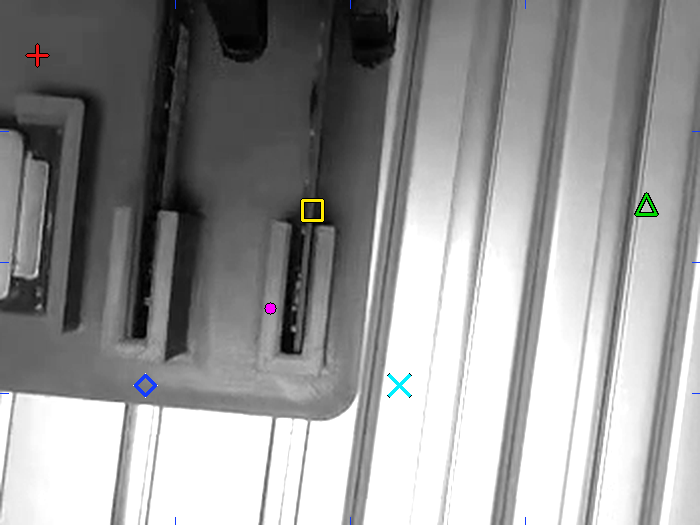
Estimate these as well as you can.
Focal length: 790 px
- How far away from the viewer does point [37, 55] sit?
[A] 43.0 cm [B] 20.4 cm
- B
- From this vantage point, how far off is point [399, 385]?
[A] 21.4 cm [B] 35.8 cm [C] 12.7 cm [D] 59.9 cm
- A
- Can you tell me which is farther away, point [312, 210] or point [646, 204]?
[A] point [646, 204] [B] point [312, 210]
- A
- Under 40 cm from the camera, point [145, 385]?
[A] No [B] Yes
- B
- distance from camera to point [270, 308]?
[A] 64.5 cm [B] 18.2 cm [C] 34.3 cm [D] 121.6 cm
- B
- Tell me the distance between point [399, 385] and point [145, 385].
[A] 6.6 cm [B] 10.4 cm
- A
